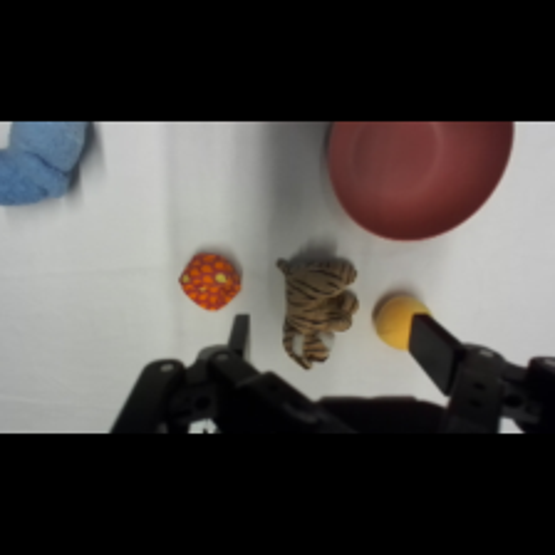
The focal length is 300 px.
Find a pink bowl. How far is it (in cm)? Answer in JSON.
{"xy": [397, 179], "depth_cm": 34.9}
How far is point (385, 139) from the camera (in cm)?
33.5
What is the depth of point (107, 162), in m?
0.353
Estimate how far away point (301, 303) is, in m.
0.345
